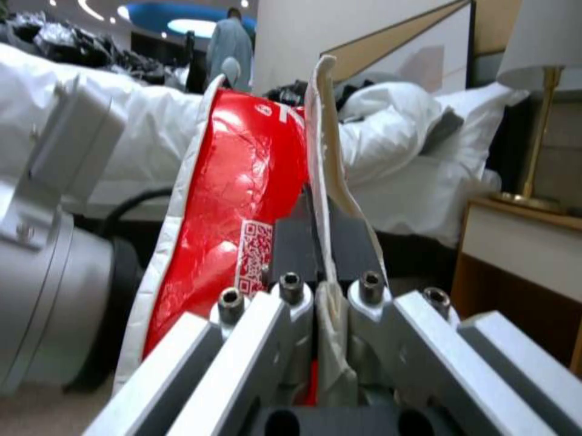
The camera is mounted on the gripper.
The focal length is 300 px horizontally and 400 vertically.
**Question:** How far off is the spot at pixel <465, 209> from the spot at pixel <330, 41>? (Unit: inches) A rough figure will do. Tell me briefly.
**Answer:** Somewhere around 71 inches.

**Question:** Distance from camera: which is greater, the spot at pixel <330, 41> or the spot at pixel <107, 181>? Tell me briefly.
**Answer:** The spot at pixel <330, 41> is deeper.

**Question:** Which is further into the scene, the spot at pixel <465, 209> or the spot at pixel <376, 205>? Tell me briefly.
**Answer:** The spot at pixel <465, 209>, I'd say.

